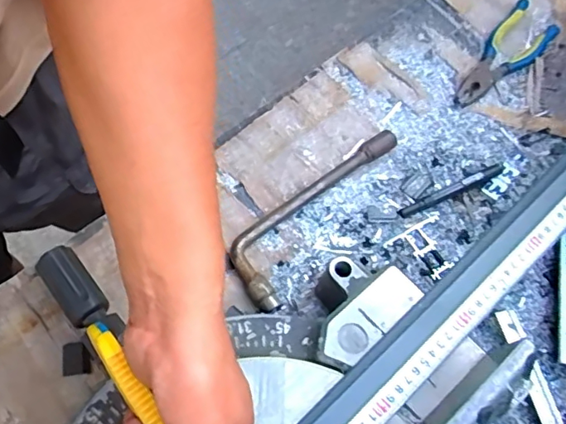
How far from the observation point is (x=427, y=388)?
1.464ft

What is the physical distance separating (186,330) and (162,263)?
4.2 centimetres

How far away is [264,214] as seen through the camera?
575mm

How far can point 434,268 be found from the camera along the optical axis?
57.7cm

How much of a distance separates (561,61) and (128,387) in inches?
26.65

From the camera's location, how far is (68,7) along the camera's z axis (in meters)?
0.278

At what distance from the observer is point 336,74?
66.7cm

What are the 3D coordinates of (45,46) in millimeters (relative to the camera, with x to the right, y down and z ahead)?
(-226, -158, 470)

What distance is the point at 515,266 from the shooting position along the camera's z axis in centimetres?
47.0

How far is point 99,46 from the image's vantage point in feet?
0.916

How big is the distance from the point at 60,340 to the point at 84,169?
22.0cm

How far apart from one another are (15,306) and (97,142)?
0.290 metres

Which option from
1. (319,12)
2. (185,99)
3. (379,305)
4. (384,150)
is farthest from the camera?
(319,12)

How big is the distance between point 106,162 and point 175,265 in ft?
0.243

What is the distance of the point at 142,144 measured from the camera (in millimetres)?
290

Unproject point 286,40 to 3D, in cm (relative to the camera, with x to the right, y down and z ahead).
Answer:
(0.6, -52.6, 160.1)

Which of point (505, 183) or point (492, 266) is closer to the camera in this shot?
point (492, 266)

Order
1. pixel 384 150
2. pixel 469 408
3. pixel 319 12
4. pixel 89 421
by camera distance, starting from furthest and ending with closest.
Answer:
pixel 319 12 → pixel 384 150 → pixel 89 421 → pixel 469 408

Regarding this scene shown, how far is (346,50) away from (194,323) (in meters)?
0.475

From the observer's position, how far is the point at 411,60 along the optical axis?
2.279 feet

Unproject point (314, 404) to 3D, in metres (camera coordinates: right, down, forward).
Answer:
(0.024, 0.155, 0.428)

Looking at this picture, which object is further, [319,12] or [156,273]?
[319,12]
